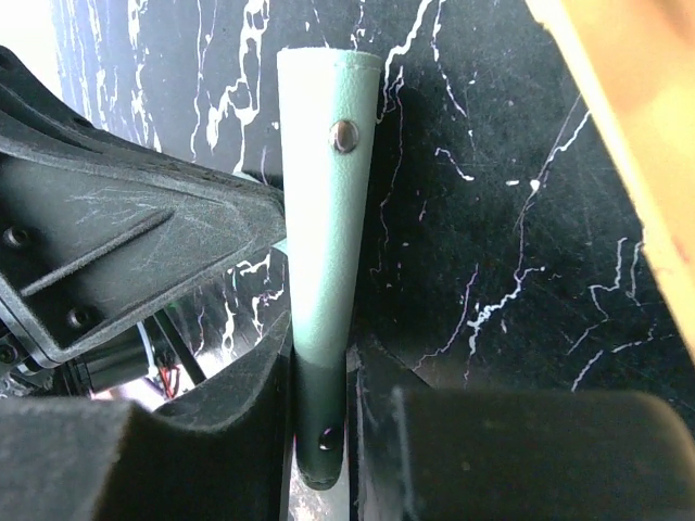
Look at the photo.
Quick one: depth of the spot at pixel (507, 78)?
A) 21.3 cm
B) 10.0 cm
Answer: B) 10.0 cm
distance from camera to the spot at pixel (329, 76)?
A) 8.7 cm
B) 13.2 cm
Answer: A) 8.7 cm
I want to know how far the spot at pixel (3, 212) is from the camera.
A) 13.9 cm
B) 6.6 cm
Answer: A) 13.9 cm
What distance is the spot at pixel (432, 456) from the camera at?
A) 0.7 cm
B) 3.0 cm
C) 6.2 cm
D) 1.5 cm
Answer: B) 3.0 cm
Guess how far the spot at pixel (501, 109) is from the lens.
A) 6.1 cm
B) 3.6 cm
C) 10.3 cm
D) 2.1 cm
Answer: C) 10.3 cm
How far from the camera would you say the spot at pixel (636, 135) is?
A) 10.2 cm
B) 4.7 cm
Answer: B) 4.7 cm
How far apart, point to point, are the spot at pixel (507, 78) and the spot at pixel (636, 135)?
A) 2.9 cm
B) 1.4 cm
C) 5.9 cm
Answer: C) 5.9 cm
